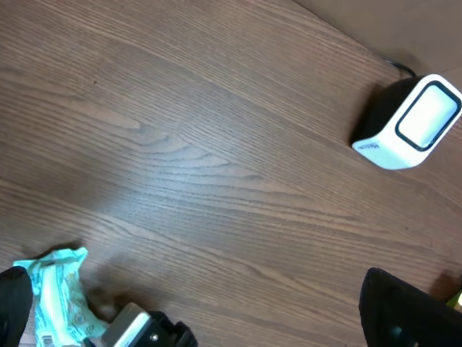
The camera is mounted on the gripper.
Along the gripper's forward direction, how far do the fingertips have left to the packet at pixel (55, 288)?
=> 177 mm.
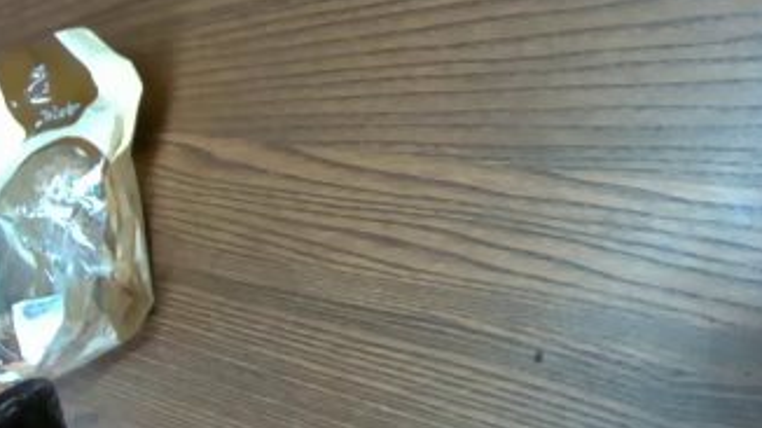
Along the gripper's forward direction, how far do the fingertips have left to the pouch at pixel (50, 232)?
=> 259 mm.
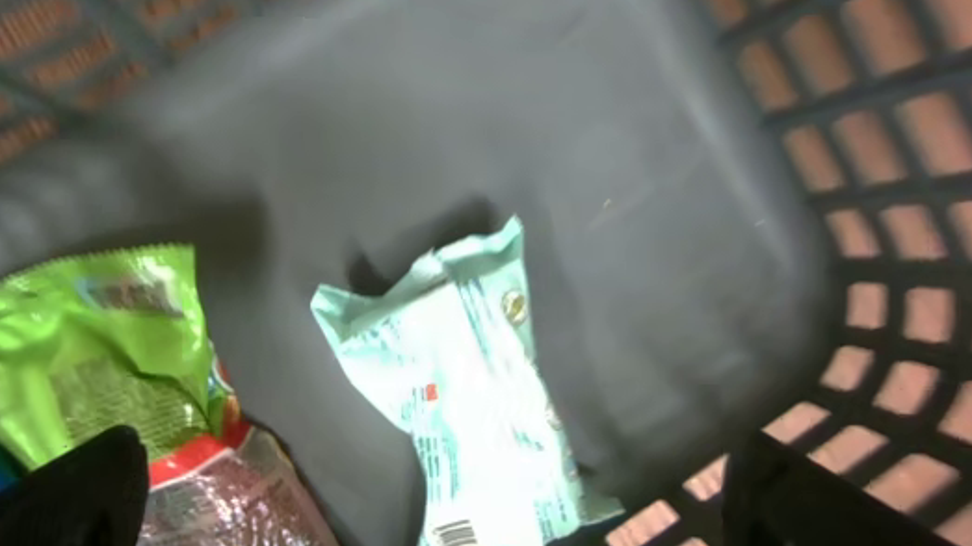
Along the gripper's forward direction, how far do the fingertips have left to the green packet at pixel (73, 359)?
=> 94 mm.
